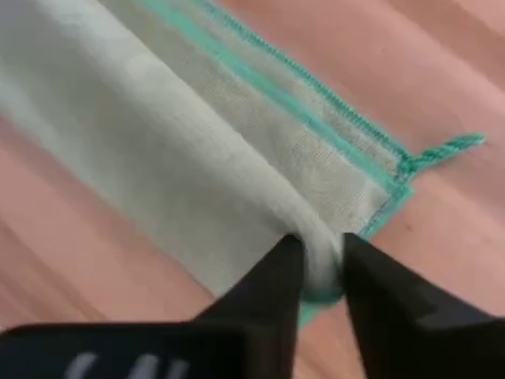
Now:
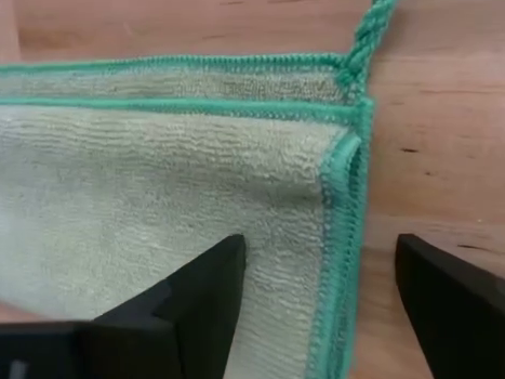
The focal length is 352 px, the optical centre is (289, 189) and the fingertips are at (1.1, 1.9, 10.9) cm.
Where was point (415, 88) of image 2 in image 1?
[433, 197]
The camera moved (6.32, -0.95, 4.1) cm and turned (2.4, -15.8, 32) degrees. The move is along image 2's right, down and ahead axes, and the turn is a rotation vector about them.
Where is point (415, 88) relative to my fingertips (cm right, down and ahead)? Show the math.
Match in image 1: (433, 197)
Lens distortion: small
With the camera's turn undone = (433, 197) rotated by (-2.4, 15.8, -32) degrees = (540, 94)
Shift in x = 540 - 415 = 125 px
Pixels from centre = 540 - 289 = 251 px
Depth = (focal length * move right - pixels from centre * move ahead) / shift = (352 * 6.32 - 251 * 4.1) / 125 = (2224.64 - 1029.1) / 125 = 1195.54 / 125 = 9.6 cm
Right of the camera = (x - centre x) * depth / focal length = (415 - 289) * 9.6 / 352 = 3.4 cm
Down from the camera = (y - centre y) * depth / focal length = (88 - 189) * 9.6 / 352 = -2.8 cm
From the fingertips = (right, down, depth) - fingertips = (3.4, -2.8, 9.6) - (1.1, 1.9, 10.9) = (2.3, -4.7, -1.3) cm
Between the fingers? no
